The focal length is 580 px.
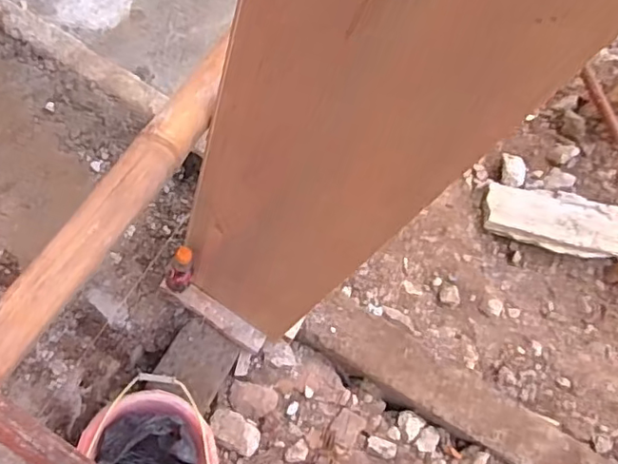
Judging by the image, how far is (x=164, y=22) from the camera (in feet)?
6.12

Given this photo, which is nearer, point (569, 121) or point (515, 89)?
point (515, 89)

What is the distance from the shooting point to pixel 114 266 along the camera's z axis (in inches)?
56.16

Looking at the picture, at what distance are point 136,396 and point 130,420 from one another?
53mm

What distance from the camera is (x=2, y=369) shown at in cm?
61.2

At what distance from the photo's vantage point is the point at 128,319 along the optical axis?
4.722 feet

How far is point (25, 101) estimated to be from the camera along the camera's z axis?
1488 millimetres

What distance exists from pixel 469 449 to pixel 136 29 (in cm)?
155.2

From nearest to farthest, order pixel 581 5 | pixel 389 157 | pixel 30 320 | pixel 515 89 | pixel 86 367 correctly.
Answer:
1. pixel 581 5
2. pixel 515 89
3. pixel 30 320
4. pixel 389 157
5. pixel 86 367

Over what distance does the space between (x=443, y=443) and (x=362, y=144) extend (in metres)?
1.08

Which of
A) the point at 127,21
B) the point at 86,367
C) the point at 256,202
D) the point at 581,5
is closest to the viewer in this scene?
the point at 581,5

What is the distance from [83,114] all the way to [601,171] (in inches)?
58.75

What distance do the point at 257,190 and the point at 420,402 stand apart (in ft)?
2.96

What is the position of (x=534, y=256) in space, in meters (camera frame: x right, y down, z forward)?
(0.611, 0.079, 1.851)

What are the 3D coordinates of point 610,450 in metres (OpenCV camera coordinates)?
(0.745, 0.571, 1.675)

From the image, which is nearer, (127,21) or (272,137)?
(272,137)

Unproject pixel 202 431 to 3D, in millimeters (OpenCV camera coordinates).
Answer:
(-232, 422, 1186)

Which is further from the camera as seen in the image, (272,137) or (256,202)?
(256,202)

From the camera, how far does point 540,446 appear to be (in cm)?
160.3

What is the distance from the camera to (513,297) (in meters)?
1.79

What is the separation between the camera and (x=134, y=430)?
1.16 metres

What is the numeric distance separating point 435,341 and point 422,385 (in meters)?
0.14

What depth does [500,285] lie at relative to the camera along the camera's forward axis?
70.91 inches
